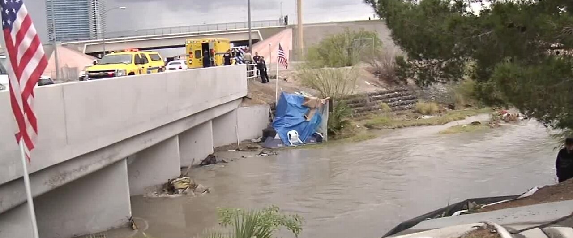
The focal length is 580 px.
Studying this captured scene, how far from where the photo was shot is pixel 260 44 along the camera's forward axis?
6550 cm

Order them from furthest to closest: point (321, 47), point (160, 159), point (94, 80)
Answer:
point (321, 47) → point (160, 159) → point (94, 80)

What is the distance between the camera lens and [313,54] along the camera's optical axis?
137 feet

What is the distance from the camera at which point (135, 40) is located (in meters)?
75.4

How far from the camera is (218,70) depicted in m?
20.6

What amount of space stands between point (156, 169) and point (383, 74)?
1078 inches

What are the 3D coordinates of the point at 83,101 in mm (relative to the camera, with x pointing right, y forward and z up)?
(-3595, 10336, 317)

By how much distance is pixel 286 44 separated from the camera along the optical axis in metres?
64.8

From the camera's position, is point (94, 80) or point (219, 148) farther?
point (219, 148)

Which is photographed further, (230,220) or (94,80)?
(94,80)

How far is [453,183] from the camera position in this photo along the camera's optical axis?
16.4m

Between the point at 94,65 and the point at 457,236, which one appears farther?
the point at 94,65

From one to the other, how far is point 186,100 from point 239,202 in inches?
144

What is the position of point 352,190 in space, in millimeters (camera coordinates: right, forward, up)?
(1842, 16172, -1972)

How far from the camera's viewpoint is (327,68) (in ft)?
98.0

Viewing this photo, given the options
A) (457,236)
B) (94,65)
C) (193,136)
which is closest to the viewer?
(457,236)

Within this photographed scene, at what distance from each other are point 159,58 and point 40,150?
21.3 m

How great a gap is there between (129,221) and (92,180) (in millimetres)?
1221

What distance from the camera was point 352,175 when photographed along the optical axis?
18266 mm

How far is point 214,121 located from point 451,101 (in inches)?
789

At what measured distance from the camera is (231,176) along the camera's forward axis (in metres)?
18.2

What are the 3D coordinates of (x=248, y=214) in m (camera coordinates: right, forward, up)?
(-0.43, 6.61, -1.08)

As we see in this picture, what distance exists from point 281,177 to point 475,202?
29.4 feet
